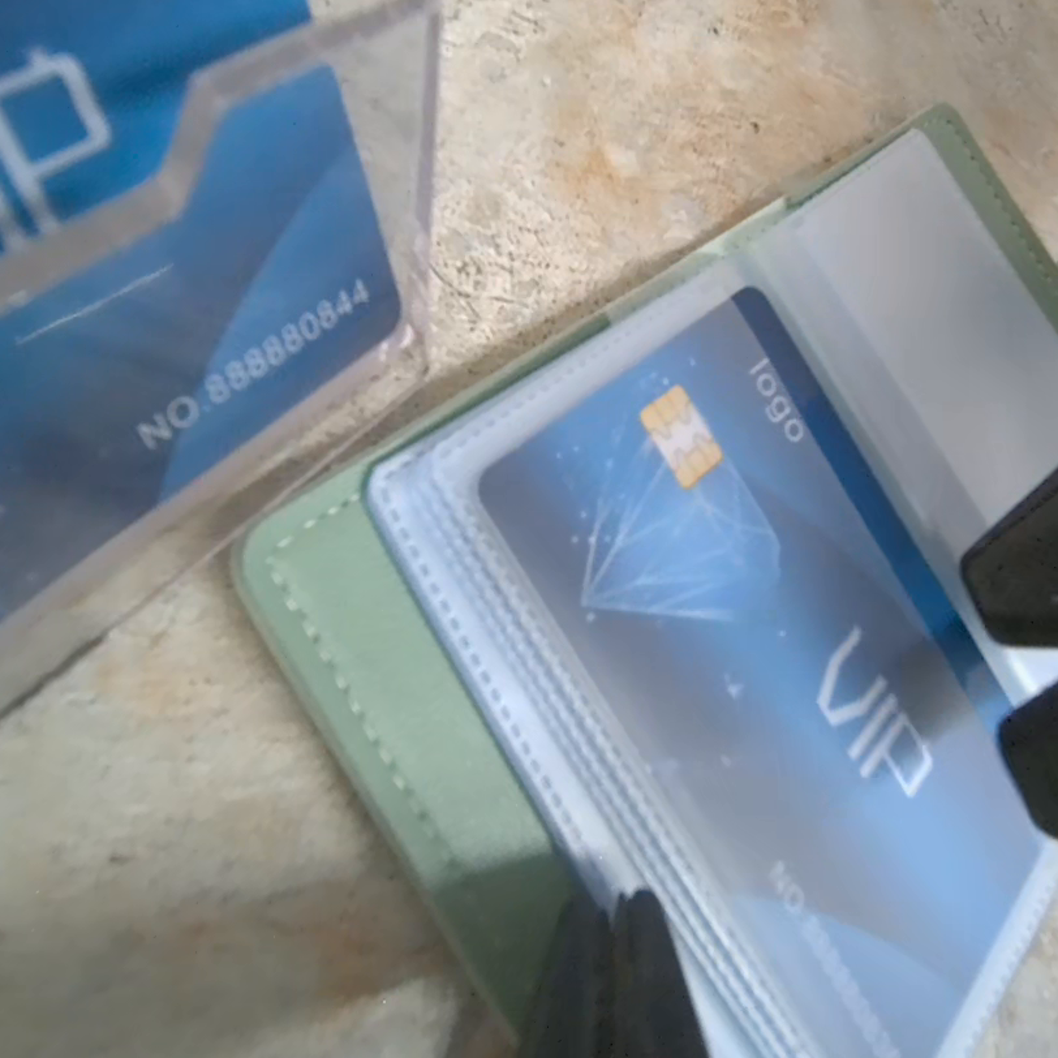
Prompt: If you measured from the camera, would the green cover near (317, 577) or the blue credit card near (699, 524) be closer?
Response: the green cover

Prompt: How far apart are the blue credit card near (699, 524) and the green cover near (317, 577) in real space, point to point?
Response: 0.046 m

